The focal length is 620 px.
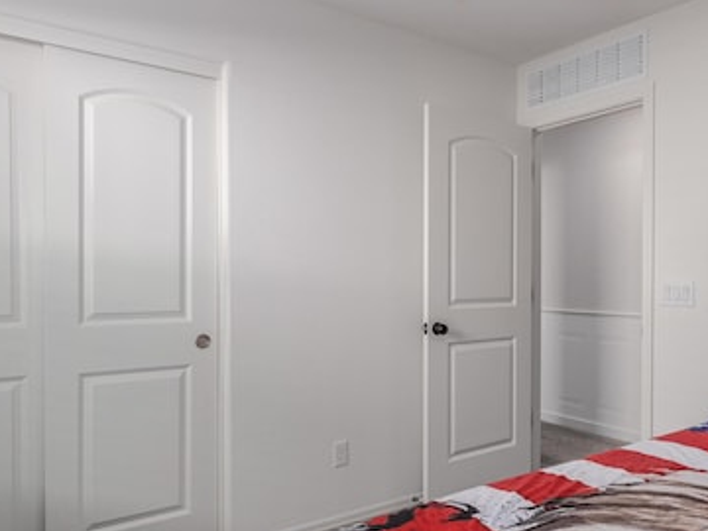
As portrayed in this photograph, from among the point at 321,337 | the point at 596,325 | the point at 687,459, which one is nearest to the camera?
the point at 687,459

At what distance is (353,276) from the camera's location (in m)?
3.01

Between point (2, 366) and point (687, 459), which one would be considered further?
point (2, 366)

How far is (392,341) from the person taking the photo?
311cm

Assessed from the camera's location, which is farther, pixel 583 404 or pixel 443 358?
pixel 583 404

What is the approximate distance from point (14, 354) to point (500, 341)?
218cm

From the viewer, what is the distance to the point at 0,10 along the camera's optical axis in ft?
7.71

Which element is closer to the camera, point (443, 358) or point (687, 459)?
point (687, 459)

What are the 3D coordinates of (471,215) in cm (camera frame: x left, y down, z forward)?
(-62, -26, 321)

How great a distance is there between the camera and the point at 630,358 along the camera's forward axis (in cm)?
414

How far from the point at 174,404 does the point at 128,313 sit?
16.1 inches

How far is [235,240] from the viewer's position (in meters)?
2.72

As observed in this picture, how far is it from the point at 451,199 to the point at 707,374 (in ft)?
4.82

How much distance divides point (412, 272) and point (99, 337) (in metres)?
1.43

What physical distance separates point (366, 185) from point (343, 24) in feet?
2.52

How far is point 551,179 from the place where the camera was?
484 cm

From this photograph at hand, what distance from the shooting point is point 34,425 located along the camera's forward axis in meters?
2.43

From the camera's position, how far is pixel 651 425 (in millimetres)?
2725

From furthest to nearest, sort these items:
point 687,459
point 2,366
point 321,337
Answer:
point 321,337, point 2,366, point 687,459

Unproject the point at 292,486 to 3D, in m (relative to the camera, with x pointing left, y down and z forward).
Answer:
(0.27, 1.00, 2.86)

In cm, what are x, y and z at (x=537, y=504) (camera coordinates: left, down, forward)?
(-40, 52, 128)

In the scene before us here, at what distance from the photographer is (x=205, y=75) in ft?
8.85

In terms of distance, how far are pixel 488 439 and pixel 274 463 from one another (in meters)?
1.15
